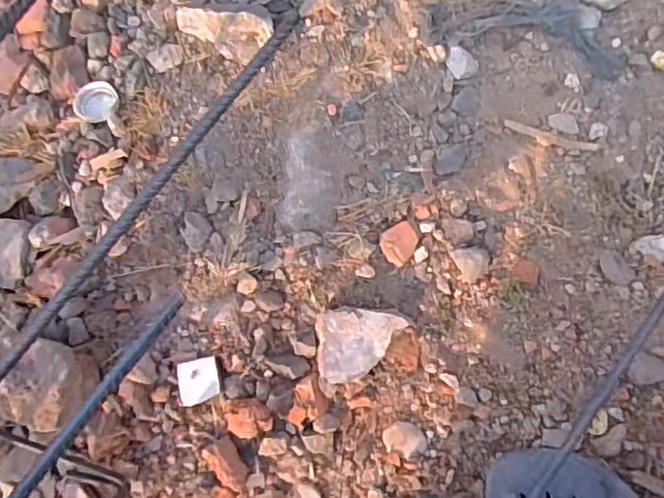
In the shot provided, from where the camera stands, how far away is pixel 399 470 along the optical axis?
480 millimetres

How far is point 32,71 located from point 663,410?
0.64 meters

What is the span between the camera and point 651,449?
0.47m

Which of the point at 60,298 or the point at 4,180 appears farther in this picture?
the point at 4,180

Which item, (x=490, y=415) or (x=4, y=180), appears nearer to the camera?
(x=490, y=415)

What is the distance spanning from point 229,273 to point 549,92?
0.33m

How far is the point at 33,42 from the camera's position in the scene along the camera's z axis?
555 millimetres

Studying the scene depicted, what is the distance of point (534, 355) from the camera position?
0.49m

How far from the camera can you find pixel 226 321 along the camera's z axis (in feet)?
1.64

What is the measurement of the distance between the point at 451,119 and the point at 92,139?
334mm

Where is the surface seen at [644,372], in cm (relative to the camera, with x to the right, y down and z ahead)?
(24.9, 9.8, 47.0)

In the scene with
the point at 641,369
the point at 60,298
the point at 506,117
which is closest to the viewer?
the point at 60,298

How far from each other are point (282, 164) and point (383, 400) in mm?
225

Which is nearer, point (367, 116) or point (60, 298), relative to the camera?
point (60, 298)

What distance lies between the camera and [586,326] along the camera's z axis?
1.597ft

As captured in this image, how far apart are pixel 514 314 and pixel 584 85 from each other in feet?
0.71

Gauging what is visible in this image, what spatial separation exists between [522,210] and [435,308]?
0.12m

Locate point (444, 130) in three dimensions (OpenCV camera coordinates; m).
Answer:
(0.100, -0.106, 0.515)

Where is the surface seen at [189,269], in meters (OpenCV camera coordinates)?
(-0.130, 0.018, 0.523)

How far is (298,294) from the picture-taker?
506 mm

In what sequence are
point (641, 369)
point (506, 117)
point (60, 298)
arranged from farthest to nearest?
point (506, 117) → point (641, 369) → point (60, 298)

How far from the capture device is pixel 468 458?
0.48 meters

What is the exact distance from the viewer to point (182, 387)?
0.49m
